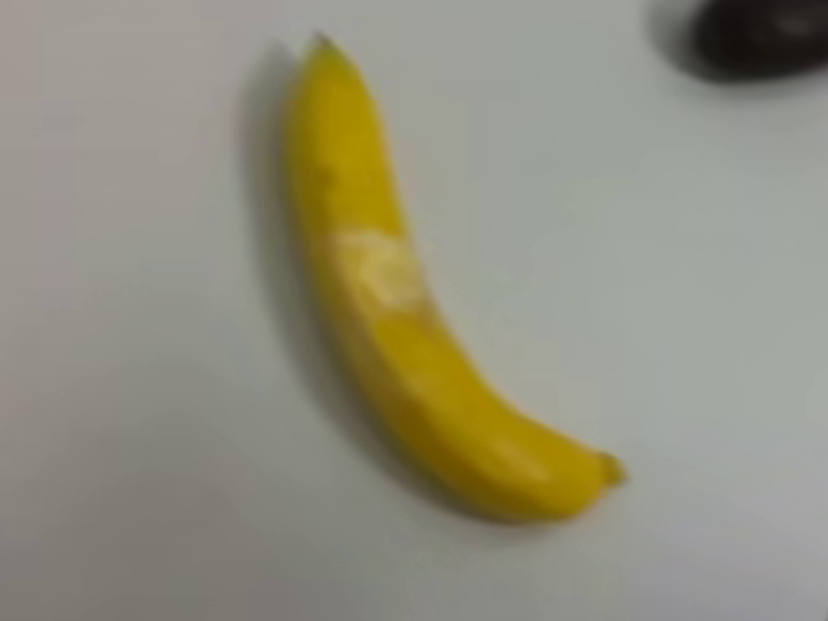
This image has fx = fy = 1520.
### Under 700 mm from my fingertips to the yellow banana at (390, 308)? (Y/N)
Y.

